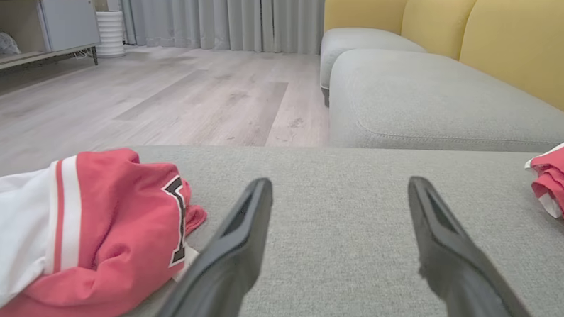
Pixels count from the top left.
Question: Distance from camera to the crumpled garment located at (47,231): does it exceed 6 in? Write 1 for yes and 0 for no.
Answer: 1

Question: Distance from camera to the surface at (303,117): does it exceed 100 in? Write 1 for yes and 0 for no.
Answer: 0

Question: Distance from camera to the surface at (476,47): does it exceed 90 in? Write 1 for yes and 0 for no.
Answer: 0

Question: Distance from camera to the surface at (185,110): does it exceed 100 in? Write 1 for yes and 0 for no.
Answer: 0

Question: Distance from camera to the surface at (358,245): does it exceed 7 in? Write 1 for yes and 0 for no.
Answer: 1

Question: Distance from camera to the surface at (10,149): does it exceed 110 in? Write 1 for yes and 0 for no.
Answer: 0

